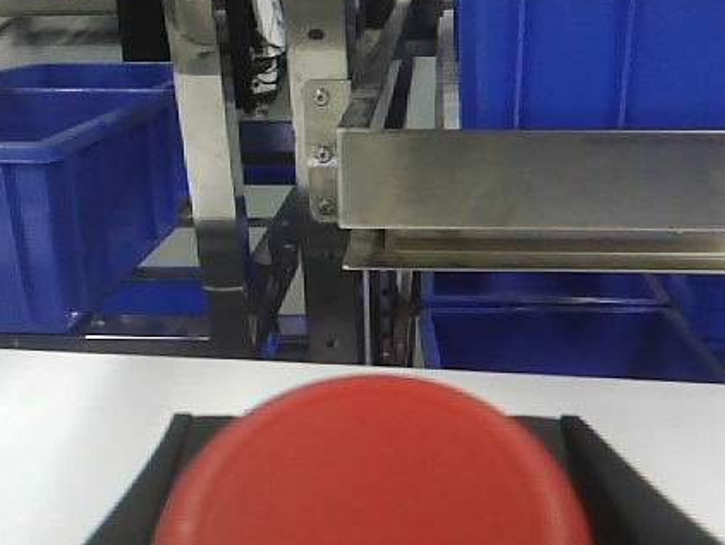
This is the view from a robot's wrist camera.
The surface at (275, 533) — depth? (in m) 0.085
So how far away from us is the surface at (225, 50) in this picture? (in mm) 650
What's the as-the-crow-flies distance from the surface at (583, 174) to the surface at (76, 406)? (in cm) 38.1
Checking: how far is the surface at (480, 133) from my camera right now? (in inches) 21.4
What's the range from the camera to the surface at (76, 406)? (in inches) 23.8
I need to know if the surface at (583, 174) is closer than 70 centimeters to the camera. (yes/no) Yes
